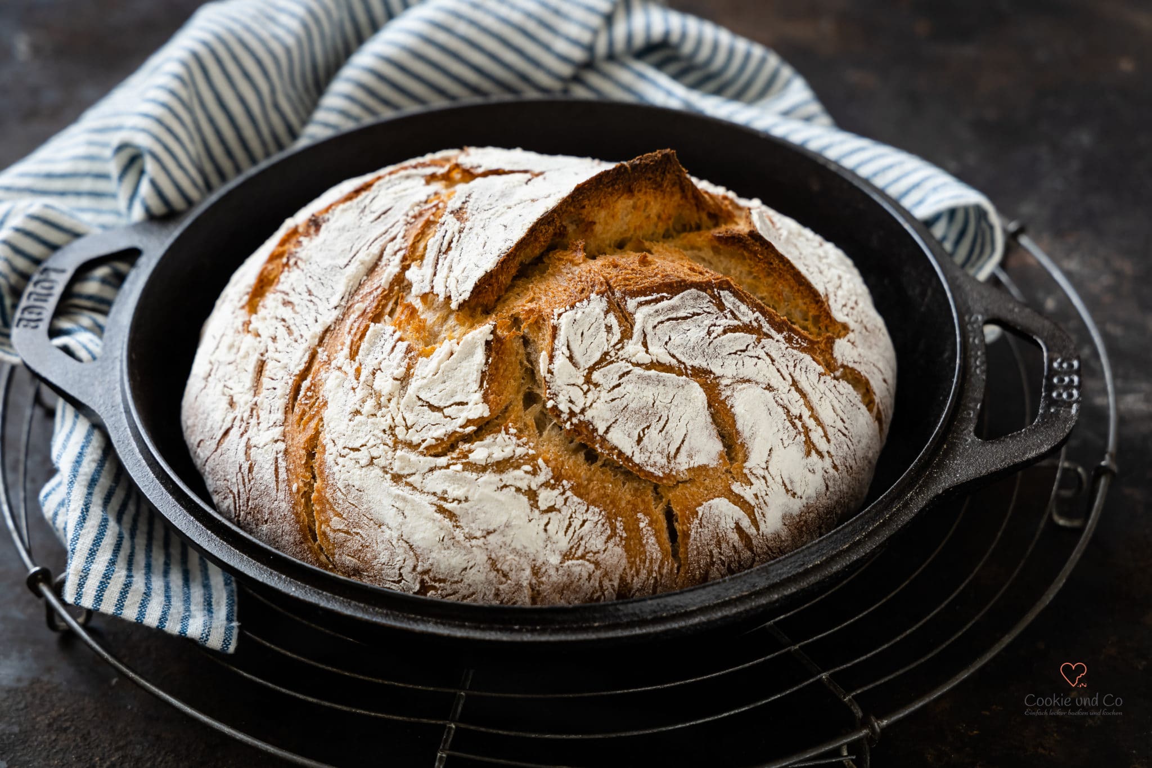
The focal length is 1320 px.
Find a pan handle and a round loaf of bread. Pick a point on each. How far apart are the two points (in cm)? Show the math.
Pan handle: at (1054, 391), depth ≈ 40.9 cm
Round loaf of bread: at (539, 384), depth ≈ 38.4 cm
Difference in the image plane ≈ 15.9 cm
Depth difference = 40.9 - 38.4 = 2.5 cm
Distance = √(difference in the image plane² + depth difference²) = √(15.9² + 2.5²) = 16.1 cm
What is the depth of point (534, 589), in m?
0.377
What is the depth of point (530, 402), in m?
0.387
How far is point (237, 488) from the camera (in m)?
0.400
